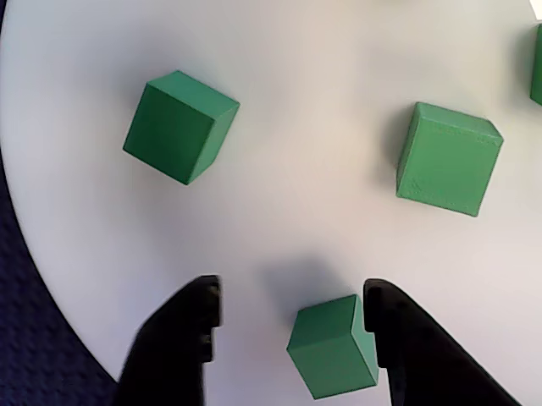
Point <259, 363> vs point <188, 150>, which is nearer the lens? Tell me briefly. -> Comparing how far point <259, 363> and point <188, 150> are from the camera, the nearer is point <188, 150>.
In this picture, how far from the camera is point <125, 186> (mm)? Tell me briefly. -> In camera coordinates, point <125, 186> has a depth of 157 millimetres.
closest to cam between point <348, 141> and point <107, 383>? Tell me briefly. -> Depth-wise, of point <348, 141> and point <107, 383>, the nearer is point <348, 141>.
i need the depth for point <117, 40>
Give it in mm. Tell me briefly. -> The camera is separated from point <117, 40> by 136 millimetres.
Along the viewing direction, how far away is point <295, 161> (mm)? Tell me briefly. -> Along the camera's viewing axis, point <295, 161> is 143 millimetres out.
